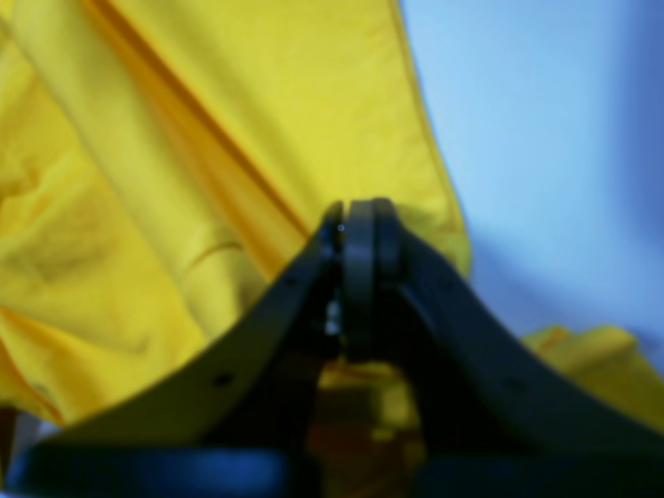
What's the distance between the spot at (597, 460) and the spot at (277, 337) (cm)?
5.0
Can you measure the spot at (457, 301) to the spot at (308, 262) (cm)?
3.5
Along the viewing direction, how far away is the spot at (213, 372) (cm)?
6.2
